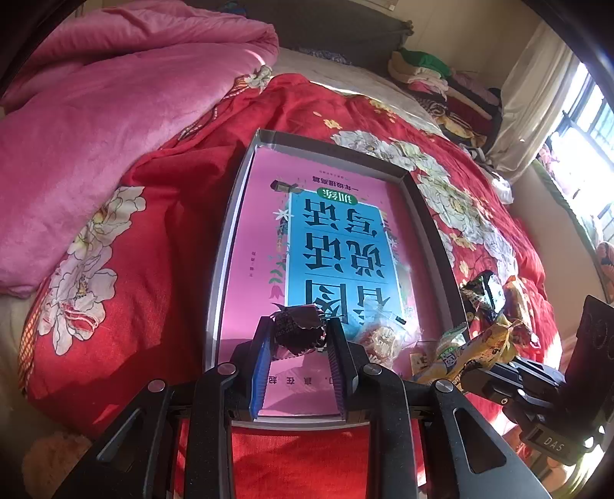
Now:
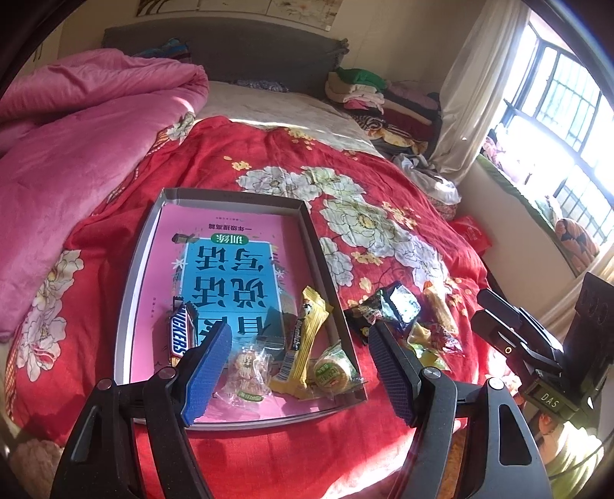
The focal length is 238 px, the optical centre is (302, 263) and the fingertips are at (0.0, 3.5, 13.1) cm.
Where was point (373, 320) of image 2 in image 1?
[477, 306]
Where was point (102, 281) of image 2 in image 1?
[172, 227]
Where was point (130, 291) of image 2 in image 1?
[225, 240]
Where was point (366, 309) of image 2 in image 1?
[471, 293]
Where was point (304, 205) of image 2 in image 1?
[409, 175]
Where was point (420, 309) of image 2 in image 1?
[505, 301]
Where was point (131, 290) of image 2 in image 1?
[226, 240]
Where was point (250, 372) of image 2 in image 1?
[386, 350]
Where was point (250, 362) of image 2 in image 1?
[390, 338]
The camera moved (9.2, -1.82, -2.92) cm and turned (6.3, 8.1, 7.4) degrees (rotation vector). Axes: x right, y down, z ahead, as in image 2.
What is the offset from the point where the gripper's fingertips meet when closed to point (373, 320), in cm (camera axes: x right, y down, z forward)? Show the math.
Same point in image 1: (477, 306)
Lens distortion: too large to triangulate
Depth ~ 26.5 cm
Right of the camera ~ 8.4 cm
Down from the camera ~ 6.8 cm
Offset = (right, down, depth) - fingertips = (8.4, 6.8, 26.5) - (0.0, 3.5, 13.1) = (8.4, 3.3, 13.4) cm
Between the fingers? no
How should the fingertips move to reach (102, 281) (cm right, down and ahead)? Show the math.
Same point in image 1: (172, 227)
Lens distortion: too large to triangulate
Depth ~ 21.4 cm
Right of the camera ~ -24.5 cm
Down from the camera ~ 2.3 cm
Offset = (right, down, depth) - fingertips = (-24.5, 2.3, 21.4) - (0.0, 3.5, 13.1) = (-24.5, -1.2, 8.3) cm
Between the fingers? no
